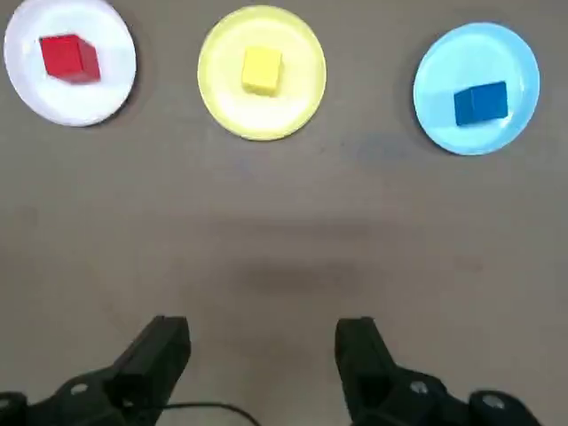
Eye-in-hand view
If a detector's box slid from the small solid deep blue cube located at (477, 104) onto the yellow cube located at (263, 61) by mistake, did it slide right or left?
Left
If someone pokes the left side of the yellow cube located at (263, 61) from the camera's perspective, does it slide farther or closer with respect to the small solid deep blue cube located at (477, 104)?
Closer
